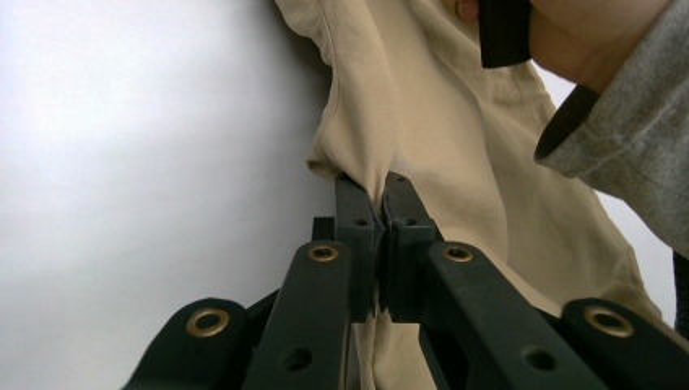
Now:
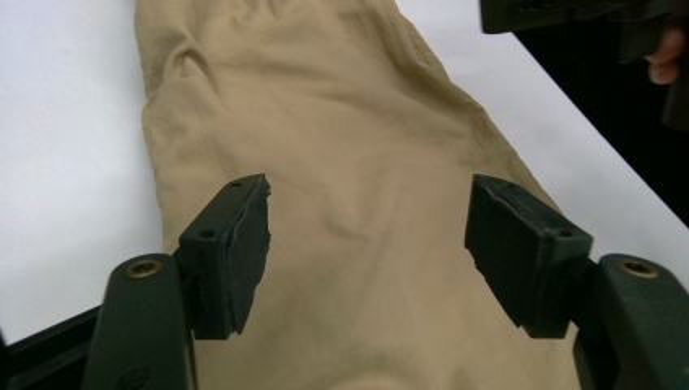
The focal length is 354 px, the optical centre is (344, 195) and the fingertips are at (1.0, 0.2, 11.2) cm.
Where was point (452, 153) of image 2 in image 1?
[490, 91]
